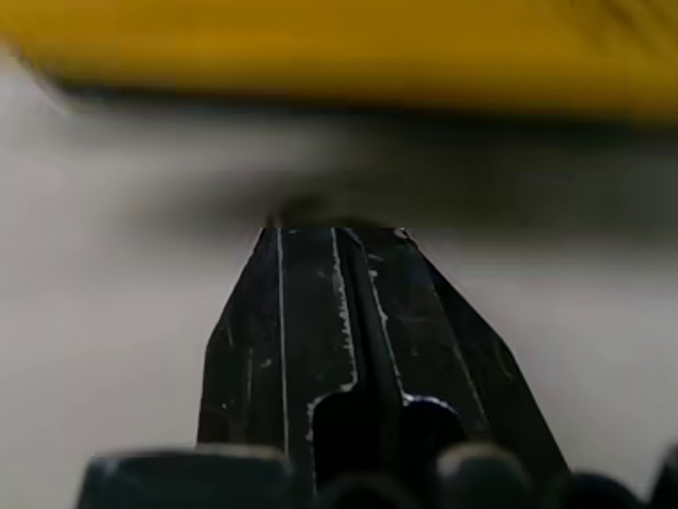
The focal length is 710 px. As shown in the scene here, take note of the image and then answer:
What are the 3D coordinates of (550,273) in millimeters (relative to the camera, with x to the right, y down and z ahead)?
(31, 3, 106)

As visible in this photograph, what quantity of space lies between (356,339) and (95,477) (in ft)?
0.086

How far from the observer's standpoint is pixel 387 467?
0.066 m

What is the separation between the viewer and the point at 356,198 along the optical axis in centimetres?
11.1

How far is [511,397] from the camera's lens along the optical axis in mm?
66

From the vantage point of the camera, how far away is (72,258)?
10.6cm

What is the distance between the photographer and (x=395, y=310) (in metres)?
0.072

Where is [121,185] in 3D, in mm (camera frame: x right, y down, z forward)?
(-35, -11, 112)

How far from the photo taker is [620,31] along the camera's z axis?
2.91 inches

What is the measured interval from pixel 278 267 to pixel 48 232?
0.050m

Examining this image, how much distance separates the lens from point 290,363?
0.065m

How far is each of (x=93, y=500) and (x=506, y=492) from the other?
3.4 cm

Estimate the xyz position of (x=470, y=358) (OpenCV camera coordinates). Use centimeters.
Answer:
(1.2, 1.0, 6.8)

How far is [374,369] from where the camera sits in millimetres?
67

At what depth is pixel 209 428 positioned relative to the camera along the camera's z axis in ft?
0.205
